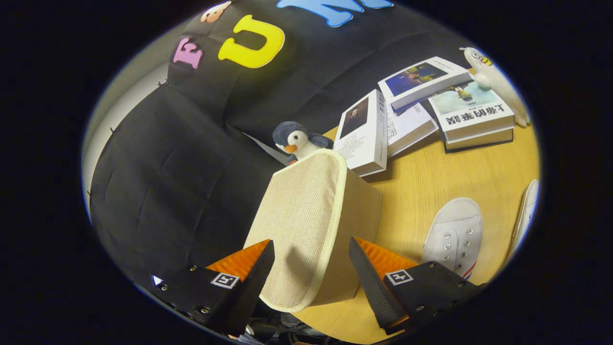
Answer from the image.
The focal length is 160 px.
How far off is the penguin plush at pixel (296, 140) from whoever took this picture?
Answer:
Roughly 41.3 cm
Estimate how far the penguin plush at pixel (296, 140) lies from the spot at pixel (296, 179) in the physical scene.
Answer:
Roughly 20.5 cm
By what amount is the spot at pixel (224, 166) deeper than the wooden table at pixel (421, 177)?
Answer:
Roughly 65.7 cm
